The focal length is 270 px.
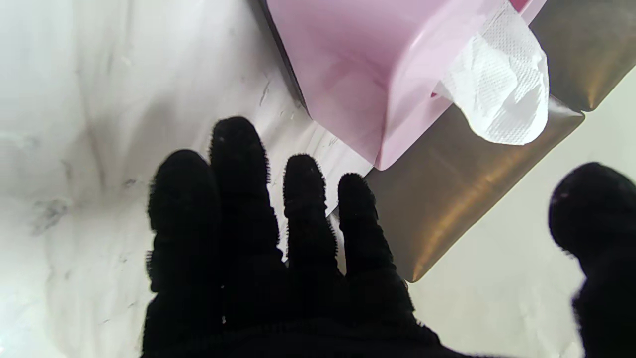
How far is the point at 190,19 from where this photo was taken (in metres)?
0.105

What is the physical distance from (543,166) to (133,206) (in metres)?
0.525

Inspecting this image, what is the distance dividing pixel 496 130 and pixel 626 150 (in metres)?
0.429

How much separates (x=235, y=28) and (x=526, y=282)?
48.1cm

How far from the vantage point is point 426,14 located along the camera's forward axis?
0.078m

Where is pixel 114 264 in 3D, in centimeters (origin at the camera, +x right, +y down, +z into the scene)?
(-12.8, 5.4, 17.0)

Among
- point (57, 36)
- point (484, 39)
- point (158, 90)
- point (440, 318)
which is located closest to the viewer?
point (57, 36)

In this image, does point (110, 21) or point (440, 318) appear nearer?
point (110, 21)

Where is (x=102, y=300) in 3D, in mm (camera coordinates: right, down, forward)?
(-149, 84, 186)

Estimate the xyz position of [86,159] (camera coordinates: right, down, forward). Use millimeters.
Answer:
(-97, -8, 113)

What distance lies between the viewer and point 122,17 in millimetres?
89

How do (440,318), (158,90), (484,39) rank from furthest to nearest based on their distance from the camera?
(440,318) > (484,39) > (158,90)

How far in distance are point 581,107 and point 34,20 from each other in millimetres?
604

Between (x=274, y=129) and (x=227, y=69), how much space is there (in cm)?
6.5

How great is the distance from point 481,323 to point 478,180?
0.214 metres

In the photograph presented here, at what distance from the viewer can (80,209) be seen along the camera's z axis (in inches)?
4.99

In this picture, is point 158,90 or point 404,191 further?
point 404,191

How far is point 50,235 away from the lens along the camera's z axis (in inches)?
4.94

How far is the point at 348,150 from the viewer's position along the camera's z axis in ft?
1.102

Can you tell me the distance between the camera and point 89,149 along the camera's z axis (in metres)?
0.111

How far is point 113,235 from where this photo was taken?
153 millimetres

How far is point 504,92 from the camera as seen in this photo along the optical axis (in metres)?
0.149
